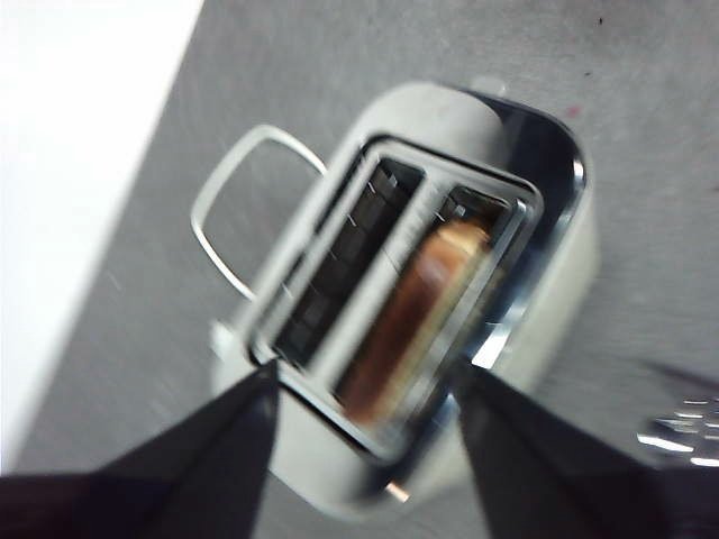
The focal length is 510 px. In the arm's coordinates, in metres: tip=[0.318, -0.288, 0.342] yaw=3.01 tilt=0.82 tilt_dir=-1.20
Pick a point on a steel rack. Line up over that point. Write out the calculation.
Steel rack: at (680, 431)
Spot straight below the gripper: (565, 430)
Offset right in the image ≈ 0.077 m
Offset up in the image ≈ -0.003 m
Image right, in the arm's axes = (cos(yaw), sin(yaw)) = (cos(3.01), sin(3.01)) = (-0.991, 0.131)
Image up, in the arm's axes = (-sin(yaw), cos(yaw)) = (-0.131, -0.991)
Move = offset right × image right + offset up × image up = 0.077 × (-0.991, 0.131) + (-0.003) × (-0.131, -0.991) = (-0.076, 0.013) m
Target = tip + move = (0.318, -0.288) + (-0.076, 0.013) = (0.242, -0.275) m
Length of the move = √((-0.076)² + 0.013²) = 0.077 m
Already lined up (within 0.02 m)? 0.077 ≥ 0.02, so no
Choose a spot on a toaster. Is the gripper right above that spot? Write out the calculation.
Toaster: at (449, 282)
Spot straight below the gripper: (565, 430)
Offset right in the image ≈ -0.019 m
Offset up in the image ≈ 0.066 m
Image right, in the arm's axes = (cos(yaw), sin(yaw)) = (cos(3.01), sin(3.01)) = (-0.991, 0.131)
Image up, in the arm's axes = (-sin(yaw), cos(yaw)) = (-0.131, -0.991)
Move = offset right × image right + offset up × image up = -0.019 × (-0.991, 0.131) + 0.066 × (-0.131, -0.991) = (0.010, -0.068) m
Target = tip + move = (0.318, -0.288) + (0.010, -0.068) = (0.328, -0.356) m
Length of the move = √(0.010² + (-0.068)²) = 0.069 m
Lined up (within 0.02 m)? 0.069 ≥ 0.02, so no
